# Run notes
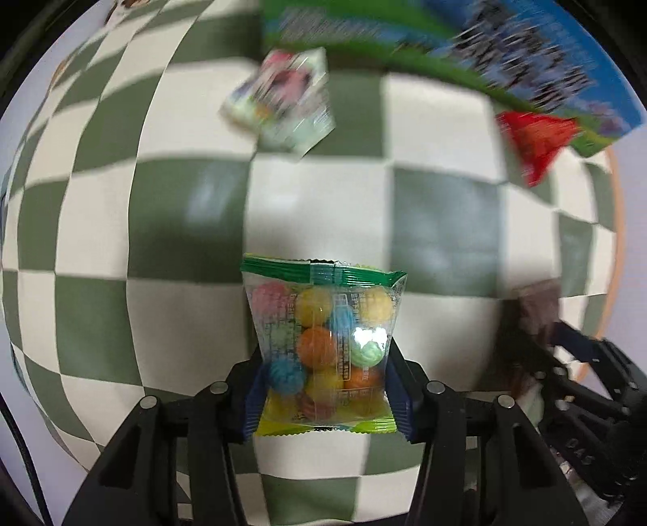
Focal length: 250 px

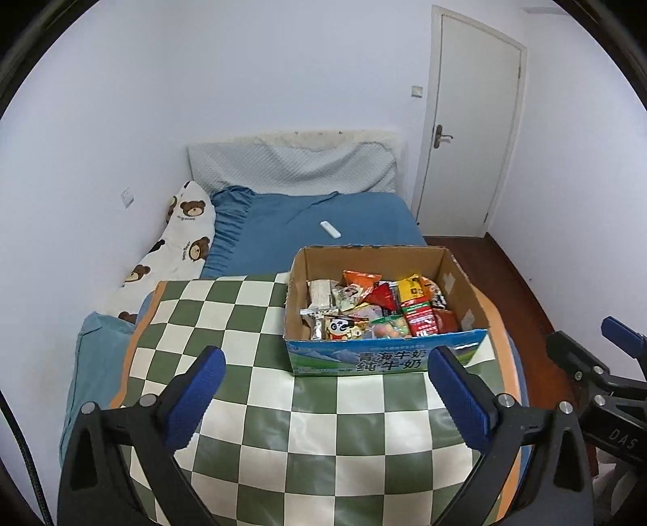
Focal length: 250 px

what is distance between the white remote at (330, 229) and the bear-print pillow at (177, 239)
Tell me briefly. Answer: Just about 34.0 inches.
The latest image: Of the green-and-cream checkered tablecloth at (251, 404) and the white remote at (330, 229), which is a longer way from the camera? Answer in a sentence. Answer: The white remote is the farther one.
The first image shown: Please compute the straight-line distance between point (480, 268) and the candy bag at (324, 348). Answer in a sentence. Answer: My estimate is 4.0 inches.
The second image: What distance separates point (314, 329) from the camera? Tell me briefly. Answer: Looks like 17.6 inches.
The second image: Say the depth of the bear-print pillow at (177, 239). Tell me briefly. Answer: About 46.2 inches from the camera.
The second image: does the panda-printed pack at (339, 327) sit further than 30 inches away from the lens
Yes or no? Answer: no
